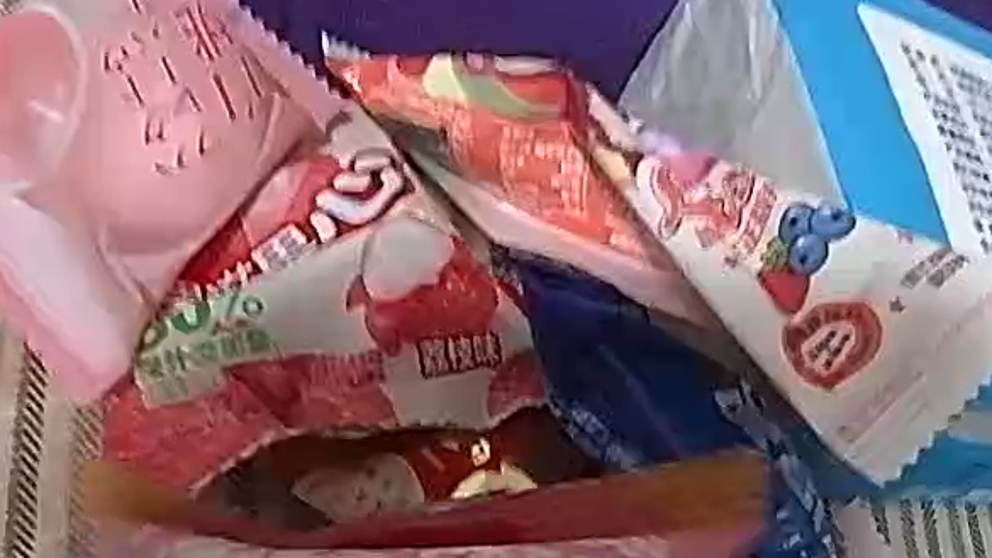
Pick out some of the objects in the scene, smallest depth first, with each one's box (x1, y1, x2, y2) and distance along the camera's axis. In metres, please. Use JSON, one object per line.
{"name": "red and white snack packet", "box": [102, 110, 544, 490], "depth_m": 0.140}
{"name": "red and white snack packet", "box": [331, 53, 712, 326], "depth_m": 0.156}

